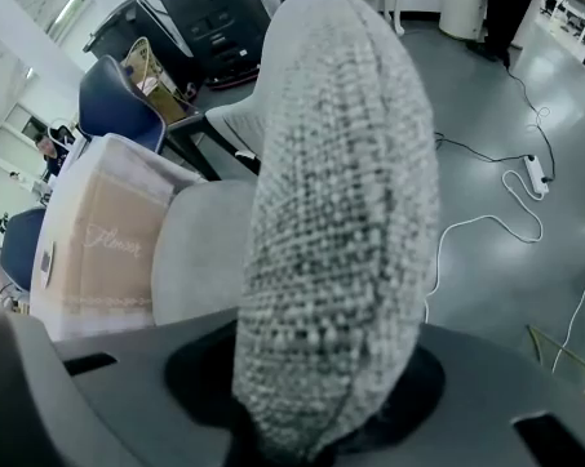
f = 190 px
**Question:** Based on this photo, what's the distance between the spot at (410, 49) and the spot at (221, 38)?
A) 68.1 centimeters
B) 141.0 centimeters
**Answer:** B

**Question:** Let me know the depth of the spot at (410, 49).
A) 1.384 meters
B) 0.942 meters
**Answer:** B

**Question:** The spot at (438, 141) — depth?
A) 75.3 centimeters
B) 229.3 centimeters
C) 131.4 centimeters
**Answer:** A

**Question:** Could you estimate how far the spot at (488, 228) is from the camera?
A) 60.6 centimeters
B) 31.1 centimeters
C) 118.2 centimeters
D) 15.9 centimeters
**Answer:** A

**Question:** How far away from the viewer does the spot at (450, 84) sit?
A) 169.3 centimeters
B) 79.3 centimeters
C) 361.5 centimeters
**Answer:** B

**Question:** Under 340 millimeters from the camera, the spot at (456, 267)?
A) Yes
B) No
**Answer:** B

